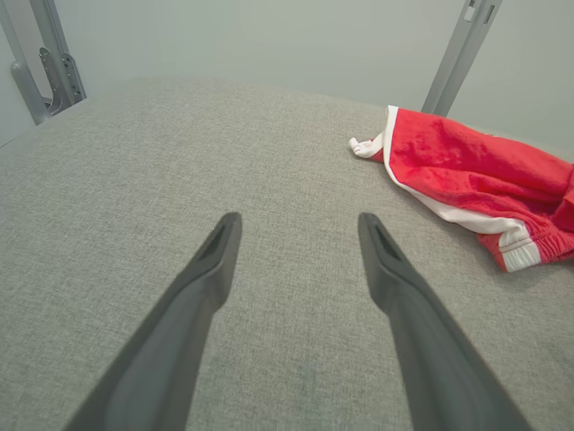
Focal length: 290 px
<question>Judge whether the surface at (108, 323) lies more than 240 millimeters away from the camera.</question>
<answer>no</answer>
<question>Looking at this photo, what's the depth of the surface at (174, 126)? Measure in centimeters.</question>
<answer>Roughly 28.7 centimeters from the viewpoint.</answer>
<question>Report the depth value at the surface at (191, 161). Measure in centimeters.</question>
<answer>Roughly 24.8 centimeters from the viewpoint.</answer>
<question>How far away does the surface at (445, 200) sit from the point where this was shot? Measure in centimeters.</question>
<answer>About 22.4 centimeters from the camera.</answer>
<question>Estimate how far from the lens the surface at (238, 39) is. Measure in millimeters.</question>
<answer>I'd estimate 631 millimeters.</answer>
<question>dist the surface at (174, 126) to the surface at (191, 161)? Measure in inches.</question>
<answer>Roughly 2.6 inches.</answer>
